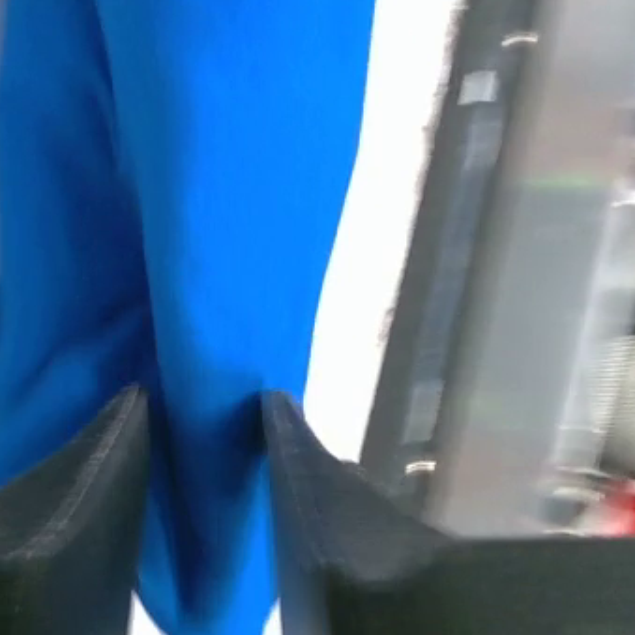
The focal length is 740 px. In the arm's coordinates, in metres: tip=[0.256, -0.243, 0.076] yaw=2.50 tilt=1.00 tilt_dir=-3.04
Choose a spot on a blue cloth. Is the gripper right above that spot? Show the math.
Blue cloth: pixel (188, 10)
Where the gripper would land: (205, 406)
Offset right in the picture ≈ 0.000 m
Offset up in the picture ≈ 0.075 m
Picture right, in the arm's axes = (cos(yaw), sin(yaw)) = (cos(2.50), sin(2.50)) = (-0.801, 0.598)
Picture up, in the arm's axes = (-sin(yaw), cos(yaw)) = (-0.598, -0.801)
Move = offset right × picture right + offset up × picture up = 0.000 × (-0.801, 0.598) + 0.075 × (-0.598, -0.801) = (-0.045, -0.060) m
New position = tip + move = (0.256, -0.243) + (-0.045, -0.060) = (0.211, -0.303) m
Length of the move = √((-0.045)² + (-0.060)²) = 0.075 m
Lined up (within 0.02 m)? 0.075 ≥ 0.02, so no
